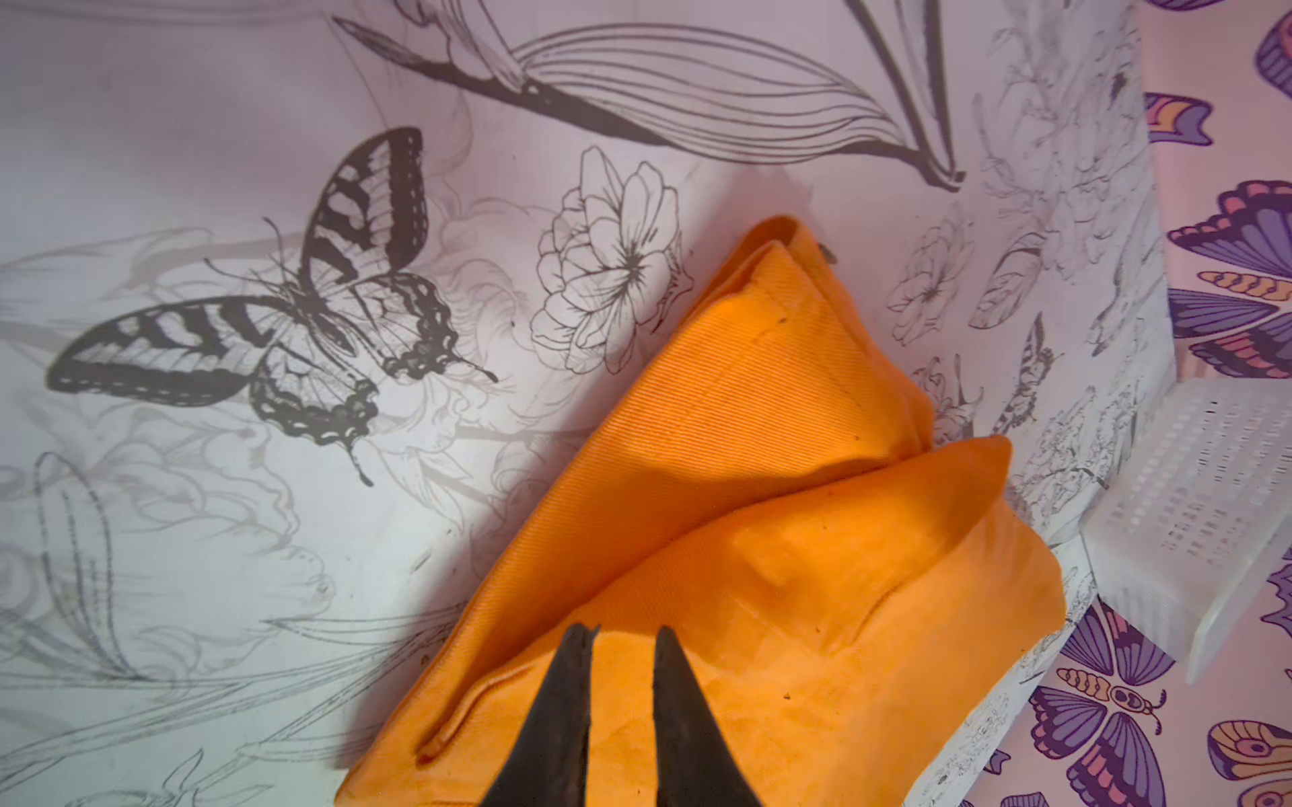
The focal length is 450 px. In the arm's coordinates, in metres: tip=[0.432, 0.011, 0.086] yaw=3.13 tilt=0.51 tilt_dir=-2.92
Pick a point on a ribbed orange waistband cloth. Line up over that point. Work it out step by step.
Ribbed orange waistband cloth: at (760, 514)
Going straight down, the gripper lands at: (534, 503)
Offset right in the image: about 0.080 m
Offset up in the image: about -0.018 m
Image right, in the arm's axes = (cos(yaw), sin(yaw)) = (cos(3.13), sin(3.13)) = (-1.000, 0.012)
Image up, in the arm's axes = (-sin(yaw), cos(yaw)) = (-0.012, -1.000)
Move = offset right * image right + offset up * image up = 0.080 * (-1.000, 0.012) + (-0.018) * (-0.012, -1.000) = (-0.080, 0.019) m
Goal = tip + move = (0.432, 0.011) + (-0.080, 0.019) = (0.352, 0.030) m
Distance to move = sqrt((-0.080)^2 + 0.019^2) = 0.082 m
Lined up before the move (within 0.02 m)? 0.082 >= 0.02, so no
